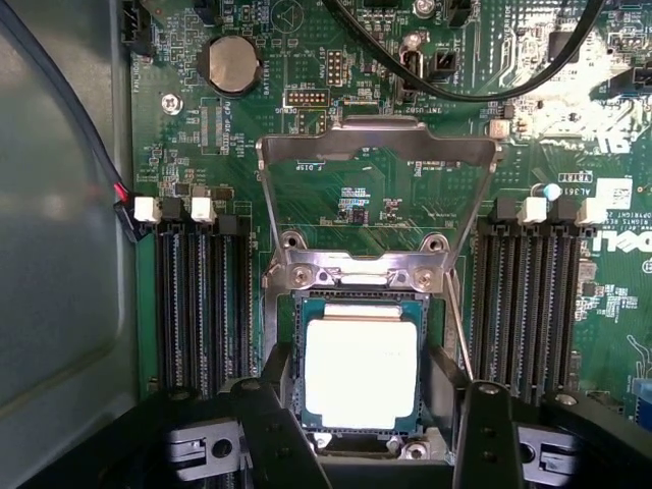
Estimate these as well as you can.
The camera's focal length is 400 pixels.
Range to the point at (357,415)? Use mm. Format: JSON
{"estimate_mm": 157}
Range to the point at (384,338)? Use mm. Format: JSON
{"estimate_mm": 153}
Range to the point at (403,45)? Use mm. Format: JSON
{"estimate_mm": 141}
Range to the point at (178,309)? Use mm. Format: JSON
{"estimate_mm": 161}
Range to the point at (121,57)? Use mm. Format: JSON
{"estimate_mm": 151}
Range to the point at (76,421)? Use mm. Format: JSON
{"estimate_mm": 133}
Tell me the distance from the viewpoint to the point at (525,43). Use mm. Format: JSON
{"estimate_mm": 148}
Give the 3D distance separating the point at (384,338) and the point at (121,57). Use mm. Format: JSON
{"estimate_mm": 147}
